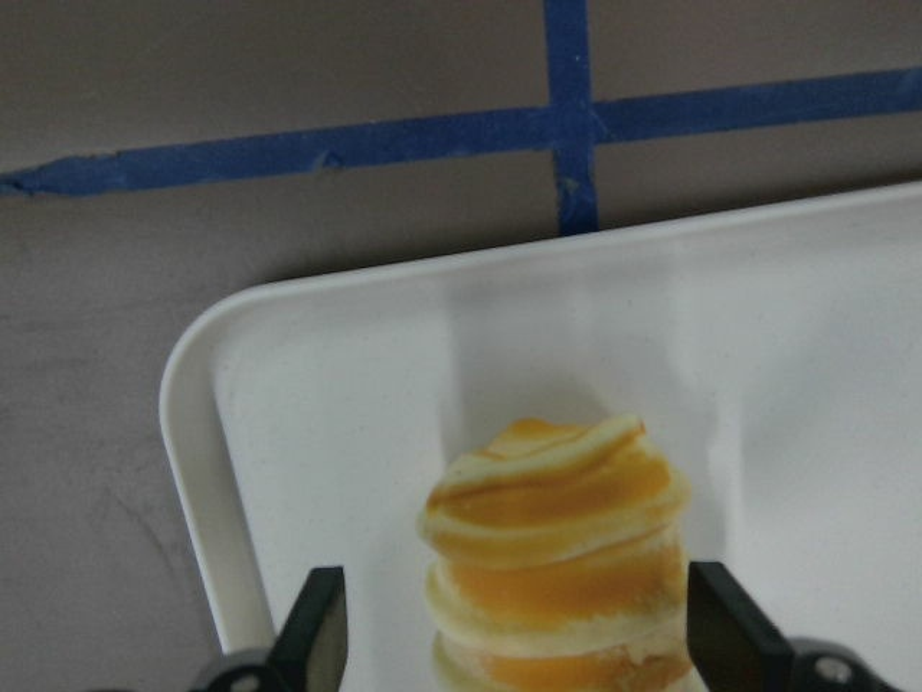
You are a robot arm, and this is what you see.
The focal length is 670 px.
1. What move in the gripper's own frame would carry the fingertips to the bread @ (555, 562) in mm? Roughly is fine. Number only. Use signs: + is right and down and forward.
+8, -12, -13
